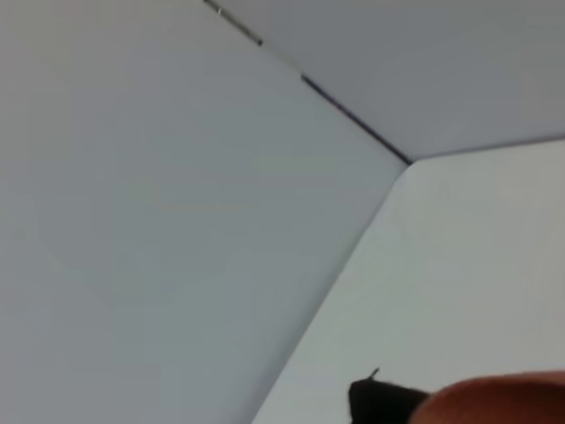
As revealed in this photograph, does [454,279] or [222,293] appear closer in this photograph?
[454,279]

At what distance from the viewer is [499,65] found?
23.92 inches

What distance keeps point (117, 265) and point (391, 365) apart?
26.1 cm

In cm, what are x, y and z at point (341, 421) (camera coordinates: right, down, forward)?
(4.5, 16.0, 64.6)

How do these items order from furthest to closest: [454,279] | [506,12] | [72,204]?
[72,204] → [454,279] → [506,12]

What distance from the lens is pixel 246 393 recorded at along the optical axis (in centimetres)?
79.5

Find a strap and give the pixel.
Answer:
(534,413)

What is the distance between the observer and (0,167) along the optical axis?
703 mm

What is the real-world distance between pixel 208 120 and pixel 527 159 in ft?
0.930

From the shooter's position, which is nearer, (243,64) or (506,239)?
(506,239)

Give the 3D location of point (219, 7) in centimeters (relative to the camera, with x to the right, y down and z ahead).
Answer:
(-5.6, -18.2, 77.4)

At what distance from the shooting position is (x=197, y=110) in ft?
2.543

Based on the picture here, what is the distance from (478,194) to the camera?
2.263ft

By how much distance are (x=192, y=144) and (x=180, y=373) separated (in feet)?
0.683

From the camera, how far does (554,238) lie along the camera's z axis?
1.866ft

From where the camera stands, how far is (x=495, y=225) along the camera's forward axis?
638mm

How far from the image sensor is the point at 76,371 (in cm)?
73.1

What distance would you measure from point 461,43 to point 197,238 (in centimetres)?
29.8
